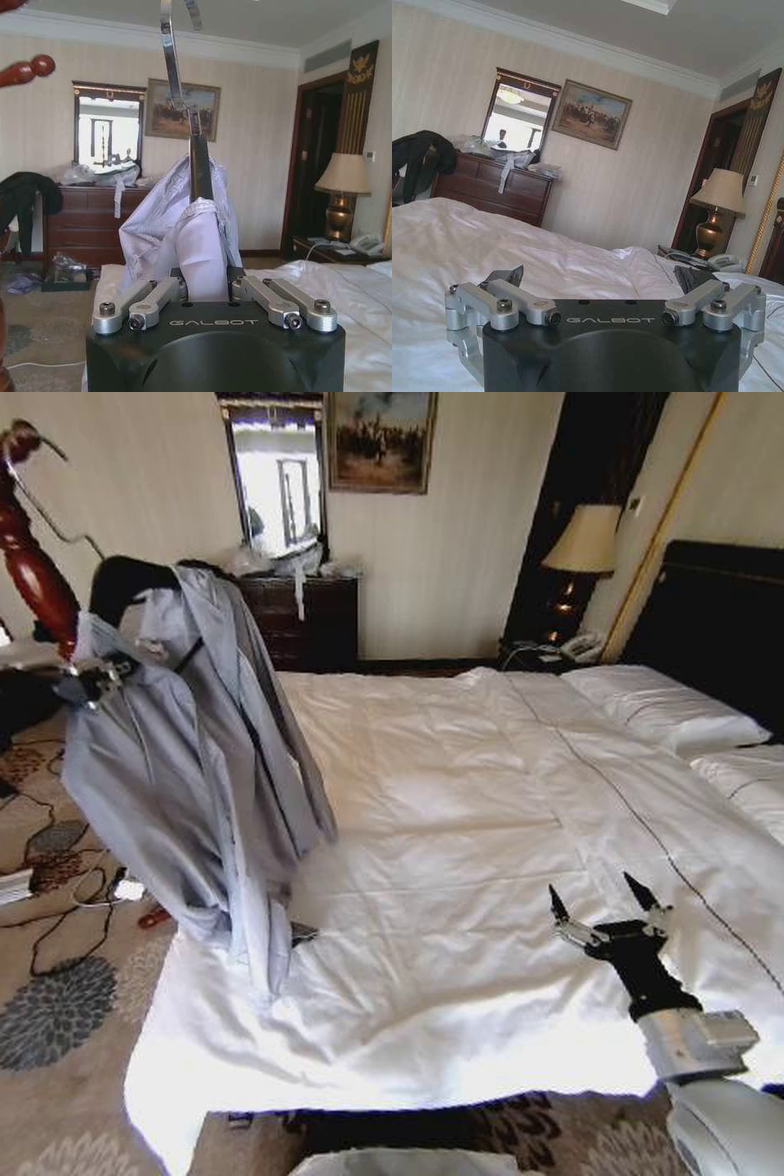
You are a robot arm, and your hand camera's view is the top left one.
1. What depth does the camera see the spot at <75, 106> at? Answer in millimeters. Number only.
3291
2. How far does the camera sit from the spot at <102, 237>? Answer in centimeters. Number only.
312
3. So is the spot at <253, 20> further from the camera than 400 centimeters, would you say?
no
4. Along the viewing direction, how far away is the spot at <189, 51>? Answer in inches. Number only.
140
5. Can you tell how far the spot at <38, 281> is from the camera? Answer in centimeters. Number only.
281
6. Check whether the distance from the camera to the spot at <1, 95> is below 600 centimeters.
yes
